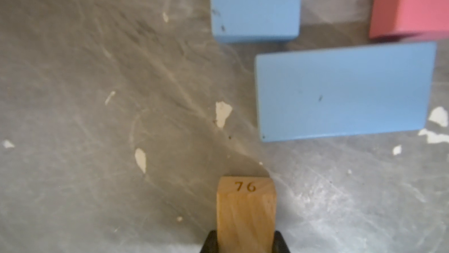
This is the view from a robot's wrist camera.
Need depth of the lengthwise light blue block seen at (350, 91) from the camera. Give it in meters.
0.067 m
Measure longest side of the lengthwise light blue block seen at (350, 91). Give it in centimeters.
6.1 cm
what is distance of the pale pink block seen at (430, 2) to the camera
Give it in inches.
2.4 in
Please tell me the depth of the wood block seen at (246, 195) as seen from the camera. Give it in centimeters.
7.4 cm
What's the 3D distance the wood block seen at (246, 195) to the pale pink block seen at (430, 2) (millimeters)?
86 mm
